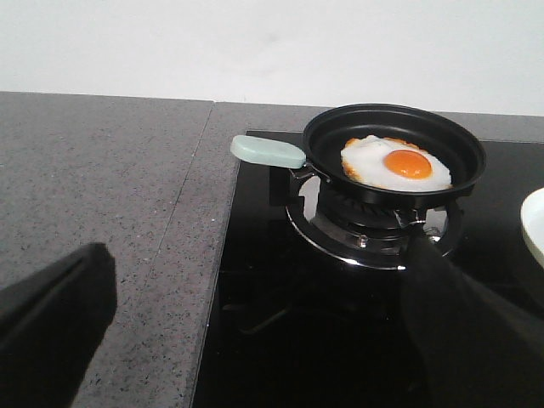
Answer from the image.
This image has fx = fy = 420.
Input: Next: depth of the fried egg at (394, 163) minus depth of the spot at (19, 328). In centimetres, please.
Output: The fried egg at (394, 163) sits 31.7 centimetres further back.
Input: need distance the spot at (506, 359) to the black frying pan at (460, 149)
In centimetres, please.
Output: Close to 37.1 centimetres.
Input: Of the spot at (506, 359) and the black frying pan at (460, 149), which sits deeper in the scene?
Output: The black frying pan at (460, 149) is more distant.
